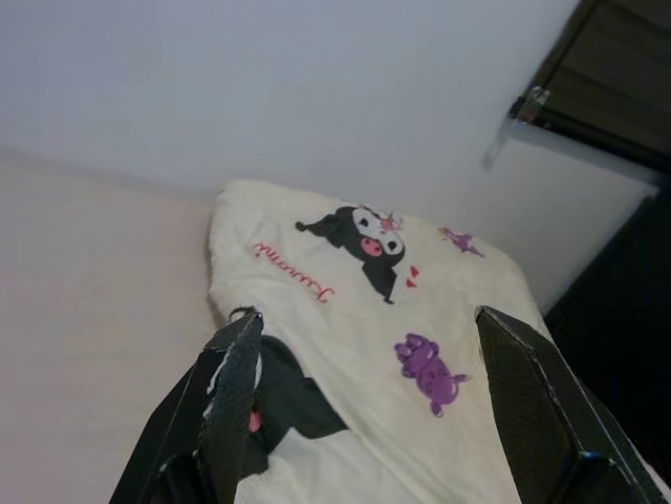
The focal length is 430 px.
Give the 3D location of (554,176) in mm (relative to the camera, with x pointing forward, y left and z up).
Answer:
(999, -504, 178)

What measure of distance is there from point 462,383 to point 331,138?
496mm

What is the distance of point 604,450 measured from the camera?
2.65 inches

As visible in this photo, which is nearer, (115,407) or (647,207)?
(115,407)

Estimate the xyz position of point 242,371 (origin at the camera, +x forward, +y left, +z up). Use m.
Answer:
(0.098, 0.022, -0.027)

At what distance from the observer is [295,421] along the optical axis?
1.444 feet

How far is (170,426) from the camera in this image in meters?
0.074

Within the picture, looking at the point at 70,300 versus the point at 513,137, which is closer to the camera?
the point at 70,300

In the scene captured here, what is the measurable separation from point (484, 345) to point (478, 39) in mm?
838

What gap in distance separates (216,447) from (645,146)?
1.199 metres

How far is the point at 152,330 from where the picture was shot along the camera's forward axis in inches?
21.33

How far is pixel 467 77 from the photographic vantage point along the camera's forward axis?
828 mm

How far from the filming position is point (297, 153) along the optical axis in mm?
820

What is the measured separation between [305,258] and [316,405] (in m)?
0.274

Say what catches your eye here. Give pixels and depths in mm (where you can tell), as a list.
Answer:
- pale wall (263, 85)
- pillow (356, 316): 640 mm

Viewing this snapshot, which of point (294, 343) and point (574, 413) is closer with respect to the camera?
point (574, 413)

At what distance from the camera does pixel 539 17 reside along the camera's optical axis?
80.5cm

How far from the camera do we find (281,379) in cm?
46.7
